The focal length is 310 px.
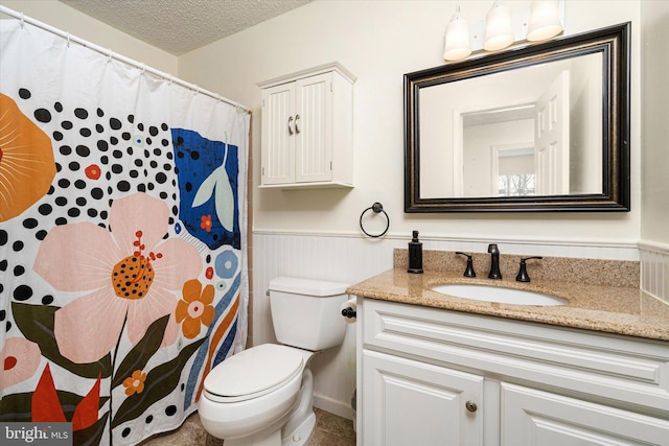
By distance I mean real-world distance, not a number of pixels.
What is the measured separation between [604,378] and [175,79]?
81.3 inches

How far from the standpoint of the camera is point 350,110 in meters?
1.67

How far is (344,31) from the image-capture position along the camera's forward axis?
175 centimetres

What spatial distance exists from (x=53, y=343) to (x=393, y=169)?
1649 mm

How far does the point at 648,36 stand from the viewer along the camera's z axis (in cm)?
109

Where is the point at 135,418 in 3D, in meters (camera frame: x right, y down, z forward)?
(-0.95, 0.93, 1.47)

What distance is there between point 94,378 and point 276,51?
202 centimetres

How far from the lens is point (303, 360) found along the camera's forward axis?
1.46 metres

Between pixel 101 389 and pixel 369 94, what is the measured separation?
1.89m

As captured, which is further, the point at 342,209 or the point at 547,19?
the point at 342,209

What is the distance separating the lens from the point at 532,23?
1234mm

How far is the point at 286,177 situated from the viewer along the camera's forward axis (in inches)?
65.6

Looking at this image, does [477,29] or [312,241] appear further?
[312,241]

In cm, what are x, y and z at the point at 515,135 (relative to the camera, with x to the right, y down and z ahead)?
(78, -38, 133)

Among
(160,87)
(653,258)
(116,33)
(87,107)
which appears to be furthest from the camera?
(116,33)

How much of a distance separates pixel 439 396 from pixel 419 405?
0.08 meters

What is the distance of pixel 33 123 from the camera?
1.17 meters

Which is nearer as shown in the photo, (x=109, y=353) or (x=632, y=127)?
(x=632, y=127)

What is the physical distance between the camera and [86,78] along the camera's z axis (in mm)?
1305

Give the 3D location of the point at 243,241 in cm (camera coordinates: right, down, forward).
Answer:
(-60, 12, 204)

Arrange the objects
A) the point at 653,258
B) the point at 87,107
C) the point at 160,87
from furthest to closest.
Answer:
1. the point at 160,87
2. the point at 87,107
3. the point at 653,258

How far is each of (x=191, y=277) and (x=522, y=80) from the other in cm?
187

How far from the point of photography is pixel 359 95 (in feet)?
5.55
